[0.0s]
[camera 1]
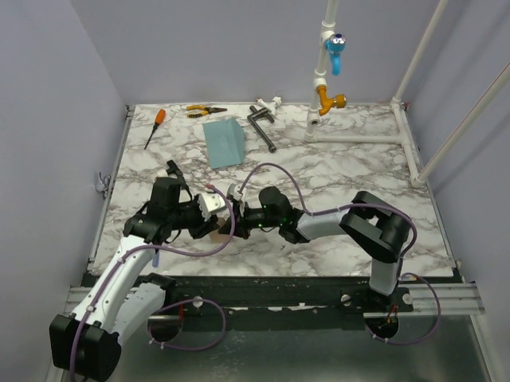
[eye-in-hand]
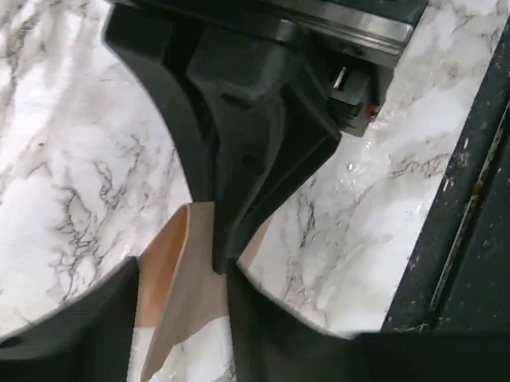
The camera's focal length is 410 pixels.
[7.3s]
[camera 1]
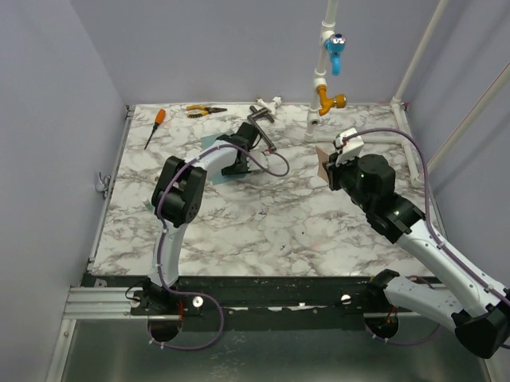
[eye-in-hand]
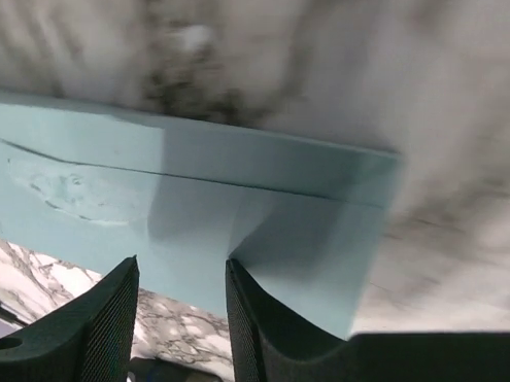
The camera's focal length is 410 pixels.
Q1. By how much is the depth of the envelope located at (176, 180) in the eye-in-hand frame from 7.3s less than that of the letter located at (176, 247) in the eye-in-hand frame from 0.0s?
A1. 0.029 m

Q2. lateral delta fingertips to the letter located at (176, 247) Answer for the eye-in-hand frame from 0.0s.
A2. 0.002 m to the left

